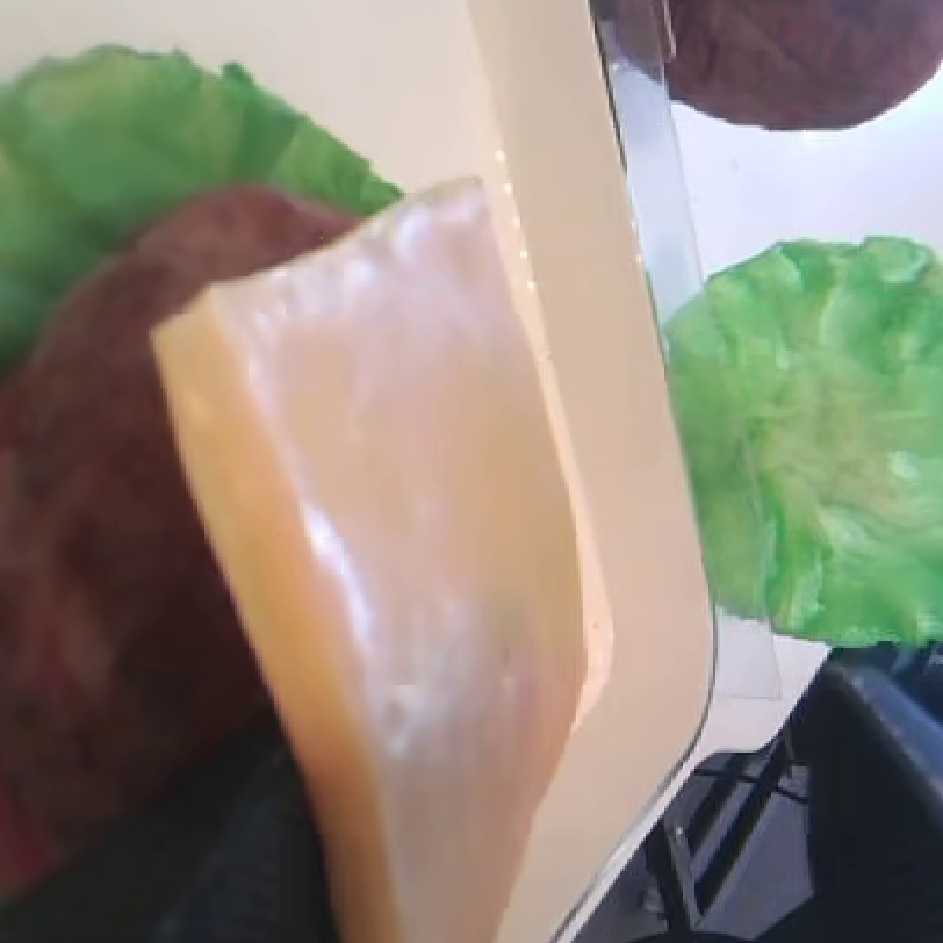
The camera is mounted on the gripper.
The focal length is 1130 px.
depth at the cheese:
4.0 in
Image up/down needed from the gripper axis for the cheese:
Up
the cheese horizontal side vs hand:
Left
